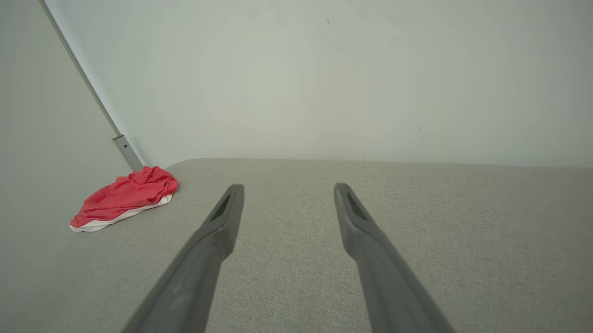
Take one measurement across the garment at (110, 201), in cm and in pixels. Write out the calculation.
Actual size ≈ 21.0 cm
Edges: (74, 216), (174, 177)
Apparent size = √((174 - 74)² + (216 - 177)²) = 107 px
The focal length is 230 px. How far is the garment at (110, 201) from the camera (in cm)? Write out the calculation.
Depth = focal length · actual size / apparent size = 230 · 21.0 / 107 = 45.1 cm
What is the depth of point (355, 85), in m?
0.492
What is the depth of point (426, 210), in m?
0.275
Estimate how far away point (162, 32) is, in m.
0.613
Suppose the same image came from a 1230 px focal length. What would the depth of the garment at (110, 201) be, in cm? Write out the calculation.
Depth = focal length · actual size / apparent size = 1230 · 21.0 / 107 = 241.4 cm
